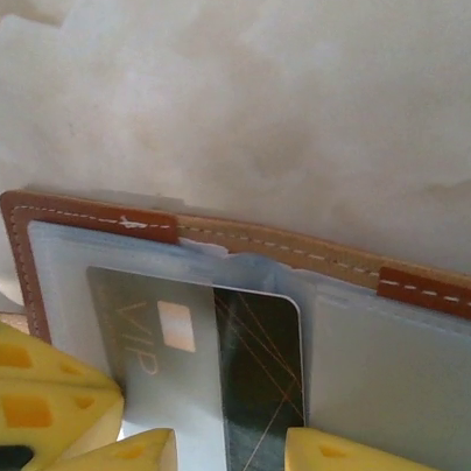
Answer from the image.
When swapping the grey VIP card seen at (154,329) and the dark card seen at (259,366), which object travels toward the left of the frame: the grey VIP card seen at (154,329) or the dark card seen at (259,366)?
the dark card

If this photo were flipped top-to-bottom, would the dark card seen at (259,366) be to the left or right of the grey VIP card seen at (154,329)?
right

